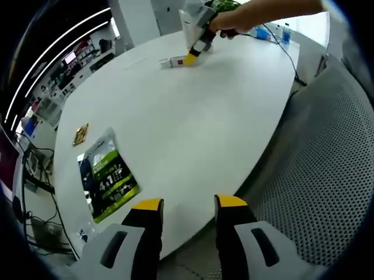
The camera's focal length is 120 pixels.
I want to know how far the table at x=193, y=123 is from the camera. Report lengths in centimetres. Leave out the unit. 20
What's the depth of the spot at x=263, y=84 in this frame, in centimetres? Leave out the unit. 23
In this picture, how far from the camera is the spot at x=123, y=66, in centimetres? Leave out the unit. 47
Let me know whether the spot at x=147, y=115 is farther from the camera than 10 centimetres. yes
